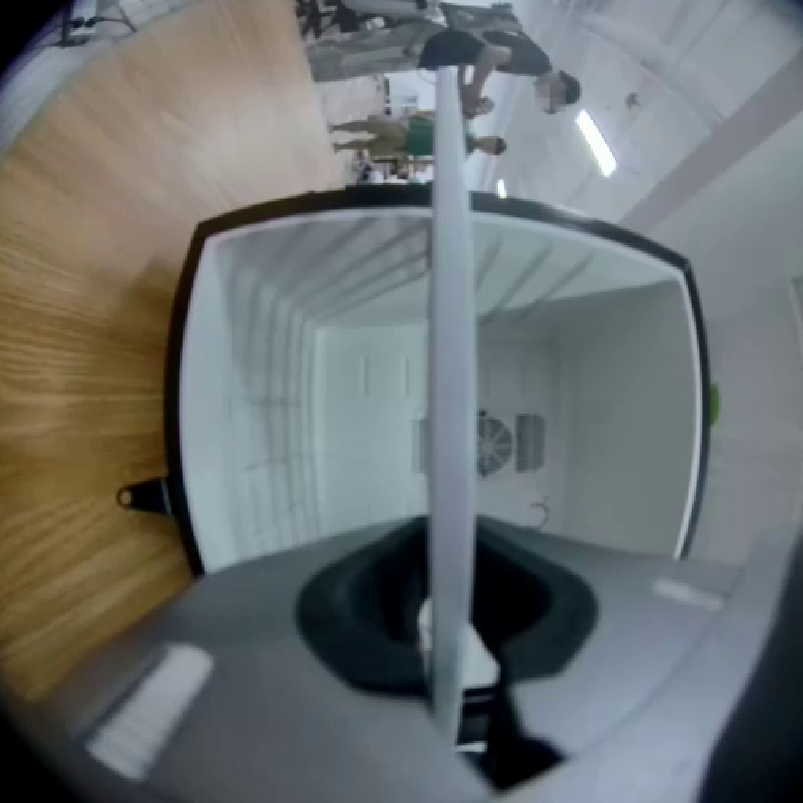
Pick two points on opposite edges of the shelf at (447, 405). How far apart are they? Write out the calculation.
True size ≈ 1.5 cm
Edges: (429, 405), (477, 406)
Size in pixels = √((477 - 429)² + (406 - 405)²) = 48 px
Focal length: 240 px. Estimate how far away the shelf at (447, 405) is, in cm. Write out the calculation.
Depth = focal length × true size / size in pixels = 240 × 1.5 / 48 = 7.5 cm
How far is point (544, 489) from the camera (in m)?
0.340
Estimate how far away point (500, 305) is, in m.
0.260
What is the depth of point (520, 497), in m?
0.337
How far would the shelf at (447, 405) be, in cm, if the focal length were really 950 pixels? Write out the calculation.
Depth = focal length × true size / size in pixels = 950 × 1.5 / 48 = 29.7 cm
